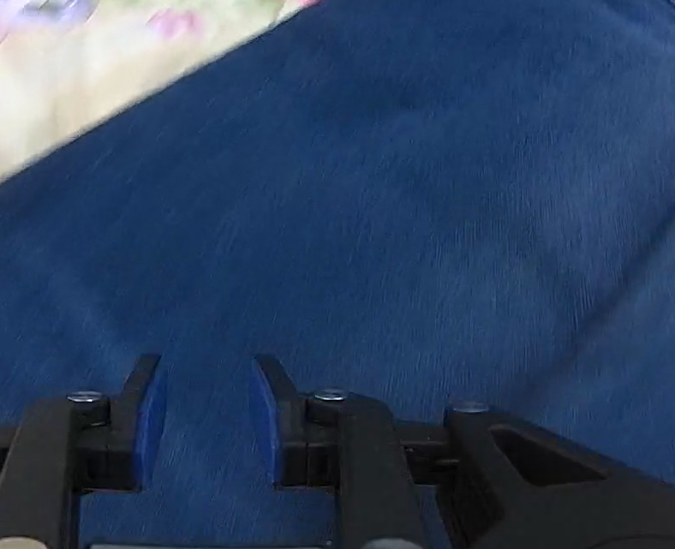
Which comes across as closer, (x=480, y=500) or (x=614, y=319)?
(x=480, y=500)

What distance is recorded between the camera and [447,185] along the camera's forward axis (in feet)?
0.868

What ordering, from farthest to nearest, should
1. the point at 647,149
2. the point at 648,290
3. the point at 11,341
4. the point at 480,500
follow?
the point at 647,149
the point at 648,290
the point at 11,341
the point at 480,500

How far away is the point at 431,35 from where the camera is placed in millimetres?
298

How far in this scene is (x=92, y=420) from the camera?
0.098 m

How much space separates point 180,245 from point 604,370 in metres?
0.170

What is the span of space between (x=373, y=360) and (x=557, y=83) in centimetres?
17.2

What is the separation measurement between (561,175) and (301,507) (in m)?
0.177

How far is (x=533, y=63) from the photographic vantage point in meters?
0.299

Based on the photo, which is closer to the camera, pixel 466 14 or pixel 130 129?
pixel 130 129

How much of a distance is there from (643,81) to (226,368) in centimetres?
25.4

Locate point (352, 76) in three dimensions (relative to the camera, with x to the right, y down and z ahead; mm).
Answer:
(9, -91, 288)

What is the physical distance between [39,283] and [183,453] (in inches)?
3.47

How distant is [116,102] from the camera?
0.273m

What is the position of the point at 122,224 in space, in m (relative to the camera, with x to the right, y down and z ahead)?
(-0.085, -0.019, 0.243)

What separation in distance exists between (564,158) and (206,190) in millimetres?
160

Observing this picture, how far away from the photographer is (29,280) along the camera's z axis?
0.227m

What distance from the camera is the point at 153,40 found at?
29.3 cm

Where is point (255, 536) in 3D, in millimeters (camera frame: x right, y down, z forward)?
(-23, 85, 192)

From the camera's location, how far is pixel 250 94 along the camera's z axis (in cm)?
28.0

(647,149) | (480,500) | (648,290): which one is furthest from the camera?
(647,149)

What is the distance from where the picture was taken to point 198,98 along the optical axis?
0.276m

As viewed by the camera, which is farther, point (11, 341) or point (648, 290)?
point (648, 290)
